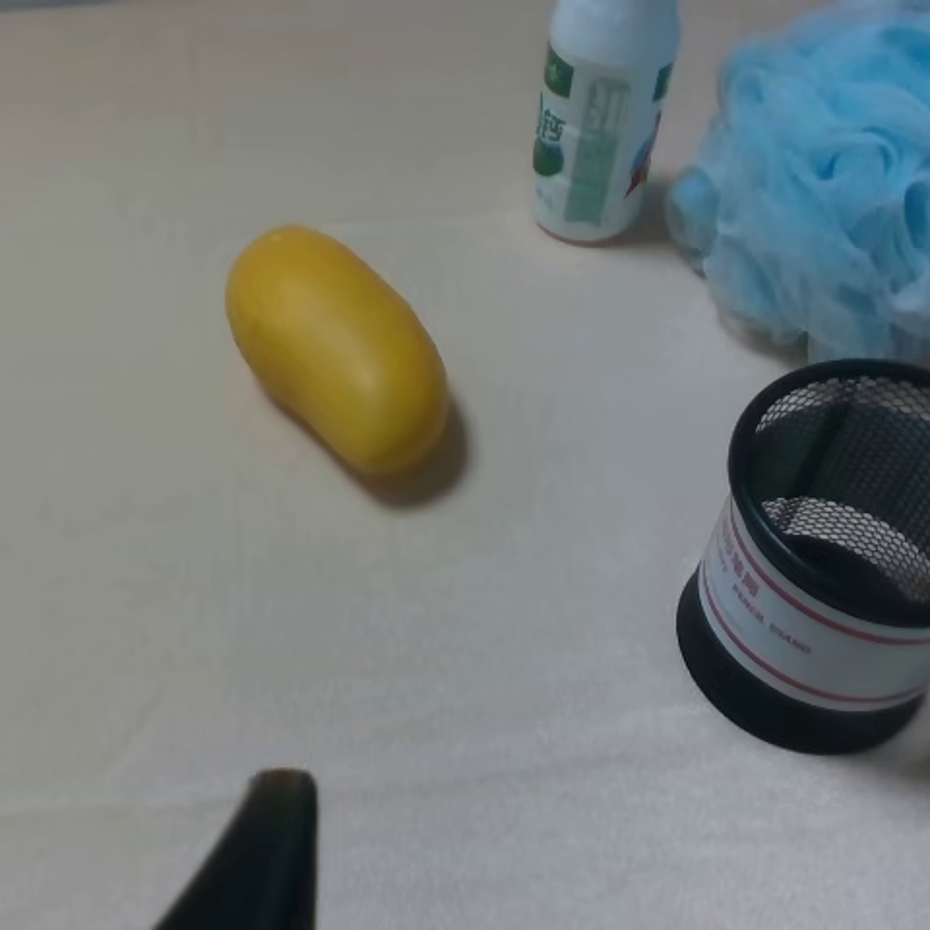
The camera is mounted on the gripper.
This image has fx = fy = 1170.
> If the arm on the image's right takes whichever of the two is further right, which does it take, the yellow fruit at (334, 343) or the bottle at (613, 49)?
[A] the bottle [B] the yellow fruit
A
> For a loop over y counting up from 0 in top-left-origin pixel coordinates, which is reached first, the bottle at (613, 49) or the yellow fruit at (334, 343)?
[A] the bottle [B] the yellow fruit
A
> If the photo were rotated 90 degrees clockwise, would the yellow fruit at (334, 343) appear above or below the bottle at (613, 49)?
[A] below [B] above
B
